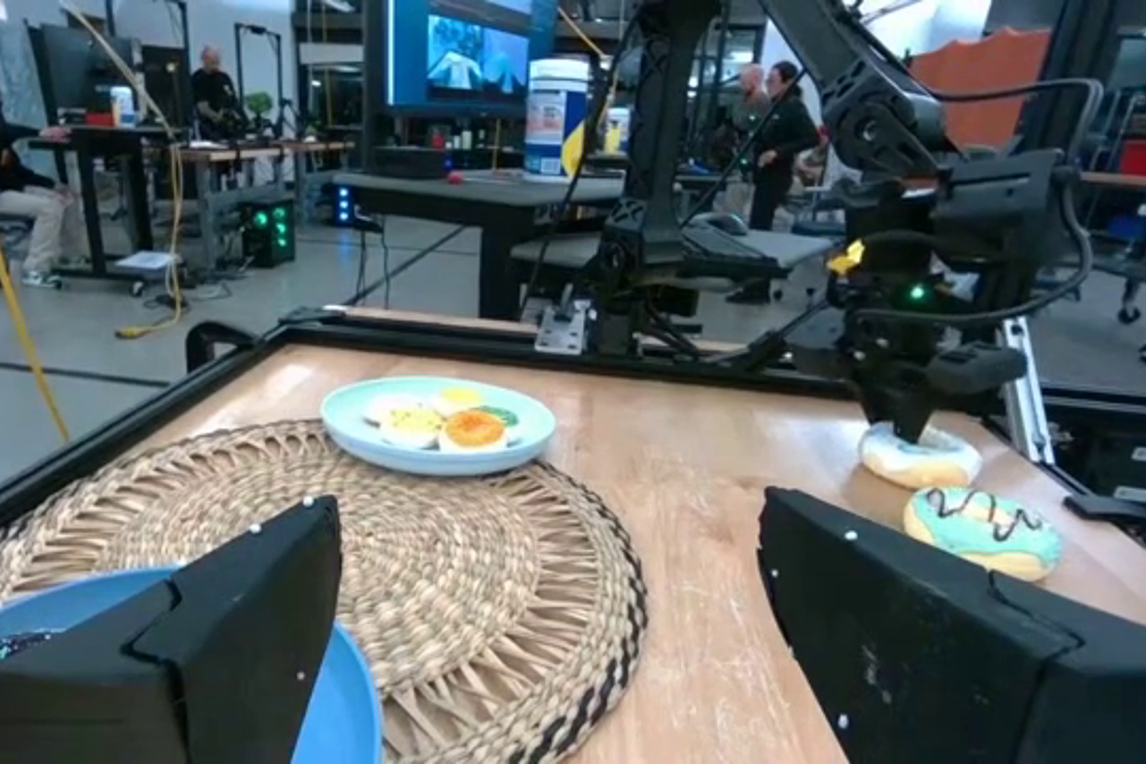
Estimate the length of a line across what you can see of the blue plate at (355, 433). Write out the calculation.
True span ≈ 17.5 cm
Edges: (325, 426), (554, 426)
Span in the image = 554 - 325 = 229 px
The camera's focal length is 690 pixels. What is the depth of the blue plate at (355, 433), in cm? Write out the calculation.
Distance = focal length × true span / span in the image = 690 × 17.5 / 229 = 52.7 cm
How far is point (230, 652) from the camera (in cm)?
6.9
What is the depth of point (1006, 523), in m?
0.419
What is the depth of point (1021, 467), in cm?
56.5
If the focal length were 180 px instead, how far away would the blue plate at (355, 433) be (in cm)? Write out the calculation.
Distance = focal length × true span / span in the image = 180 × 17.5 / 229 = 13.8 cm
